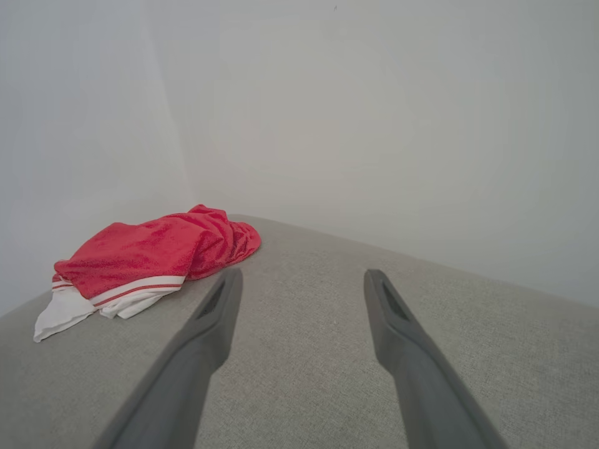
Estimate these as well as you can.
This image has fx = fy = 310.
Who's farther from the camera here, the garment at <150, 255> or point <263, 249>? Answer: point <263, 249>
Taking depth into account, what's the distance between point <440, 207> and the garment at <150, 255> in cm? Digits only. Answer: 45.6
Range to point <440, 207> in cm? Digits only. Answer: 53.1
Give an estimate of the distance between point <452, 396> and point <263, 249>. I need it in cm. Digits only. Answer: 42.1
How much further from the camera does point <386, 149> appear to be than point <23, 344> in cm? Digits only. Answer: 19.5
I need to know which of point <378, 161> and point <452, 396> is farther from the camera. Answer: point <378, 161>
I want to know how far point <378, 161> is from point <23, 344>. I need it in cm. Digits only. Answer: 57.4
